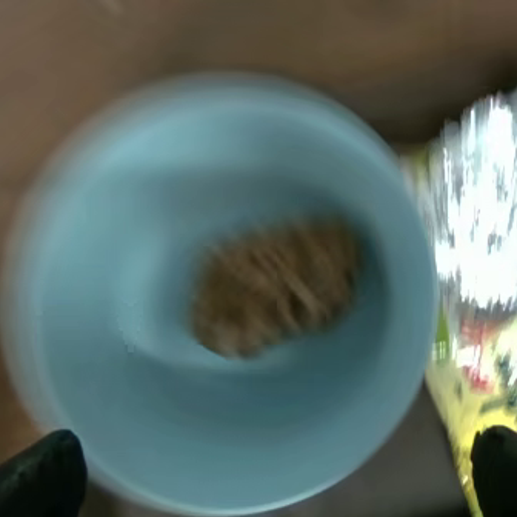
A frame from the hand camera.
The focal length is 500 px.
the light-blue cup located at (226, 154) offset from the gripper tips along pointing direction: 0.10m
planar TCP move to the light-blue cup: Left: 0.02m; up: 0.04m
